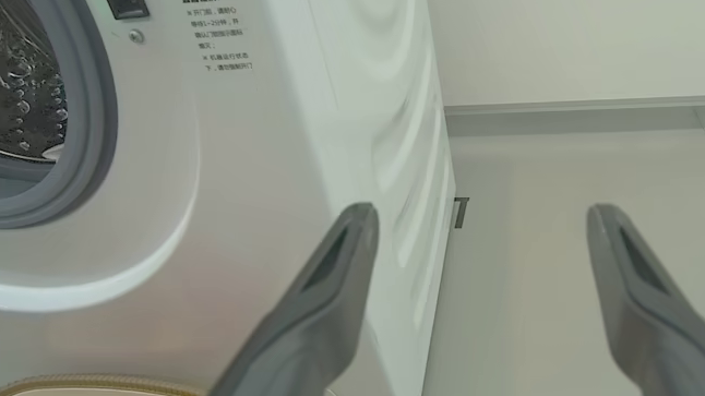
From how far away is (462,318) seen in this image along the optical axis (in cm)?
65.3

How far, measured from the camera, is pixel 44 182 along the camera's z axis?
1.412 feet

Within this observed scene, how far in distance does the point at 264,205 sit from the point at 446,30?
2.013 ft

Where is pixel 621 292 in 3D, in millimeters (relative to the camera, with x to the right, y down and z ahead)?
(45, 16, 84)

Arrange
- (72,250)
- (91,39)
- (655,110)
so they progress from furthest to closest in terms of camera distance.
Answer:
(655,110), (72,250), (91,39)

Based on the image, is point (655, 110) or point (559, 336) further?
point (655, 110)

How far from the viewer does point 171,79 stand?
0.350 metres

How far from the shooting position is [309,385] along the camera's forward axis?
0.259 feet

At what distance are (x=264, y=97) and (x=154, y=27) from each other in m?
0.074

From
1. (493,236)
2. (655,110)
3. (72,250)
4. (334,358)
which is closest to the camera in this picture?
(334,358)

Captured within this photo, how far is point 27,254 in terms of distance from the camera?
0.482 meters

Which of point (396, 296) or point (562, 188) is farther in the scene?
point (562, 188)

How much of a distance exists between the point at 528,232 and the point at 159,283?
51.1 centimetres

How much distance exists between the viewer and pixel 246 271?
41.1 cm

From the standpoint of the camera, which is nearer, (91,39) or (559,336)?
(91,39)

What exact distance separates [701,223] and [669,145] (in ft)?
0.727

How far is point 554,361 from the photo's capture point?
1.850ft

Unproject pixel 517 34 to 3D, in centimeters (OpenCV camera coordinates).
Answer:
(26.1, -26.6, 84.1)

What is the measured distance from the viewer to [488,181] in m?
0.893

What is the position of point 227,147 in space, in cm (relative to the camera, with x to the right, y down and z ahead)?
(-7.6, -3.1, 35.0)

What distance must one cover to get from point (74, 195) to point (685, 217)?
717mm

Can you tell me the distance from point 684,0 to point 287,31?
71.1 centimetres

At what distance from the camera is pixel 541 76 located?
86.6 centimetres
